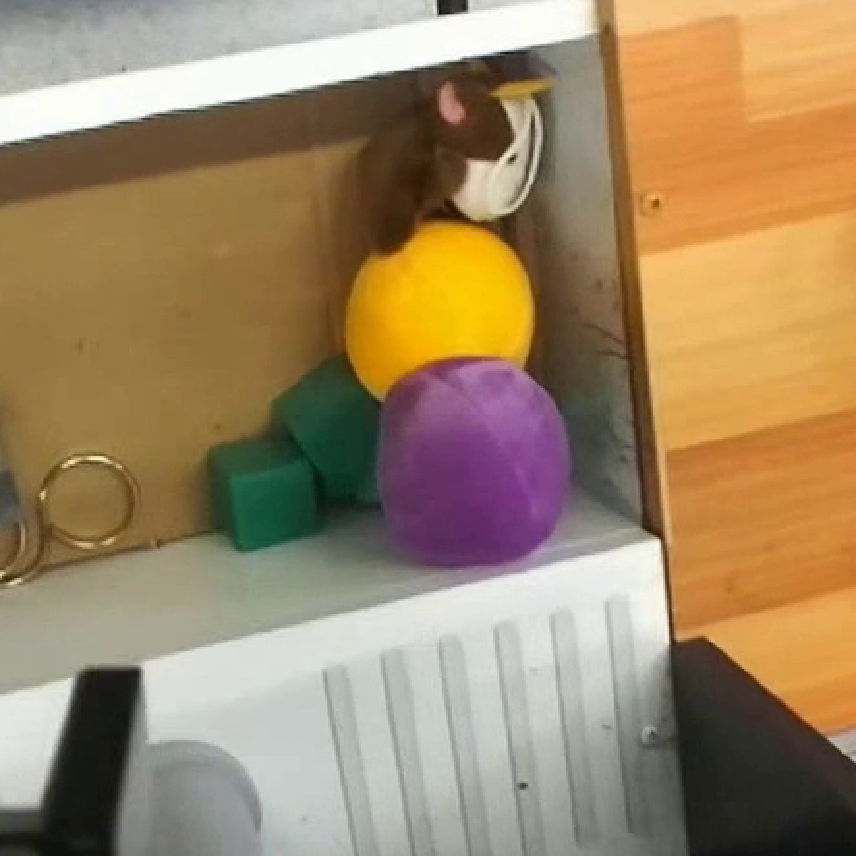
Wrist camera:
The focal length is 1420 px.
Edge to edge, the purple plush toy at 474,456 spans 5.9 centimetres.
